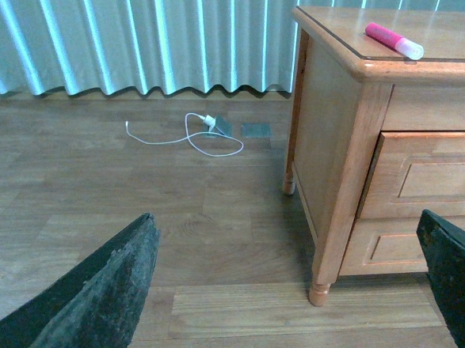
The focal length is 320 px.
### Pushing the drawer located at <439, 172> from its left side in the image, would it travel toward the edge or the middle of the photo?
the edge

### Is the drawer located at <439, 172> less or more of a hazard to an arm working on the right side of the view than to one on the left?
more

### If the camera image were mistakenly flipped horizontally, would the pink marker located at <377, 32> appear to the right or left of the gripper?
left

